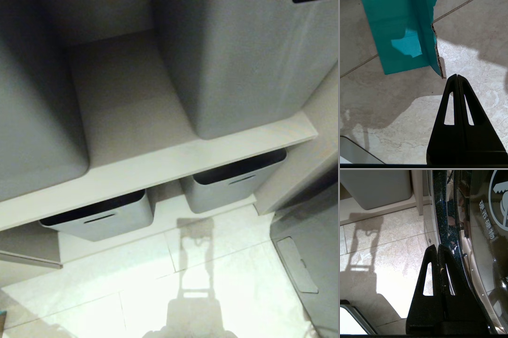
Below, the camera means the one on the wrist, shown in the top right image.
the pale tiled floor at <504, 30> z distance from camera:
20.4 centimeters
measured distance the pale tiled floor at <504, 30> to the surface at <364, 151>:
28.0 centimeters
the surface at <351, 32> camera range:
20.2 centimeters
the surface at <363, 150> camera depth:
24.9 centimeters
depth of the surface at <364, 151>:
24.9 centimeters
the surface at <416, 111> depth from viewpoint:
23.6 centimeters
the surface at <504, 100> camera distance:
23.5 centimeters
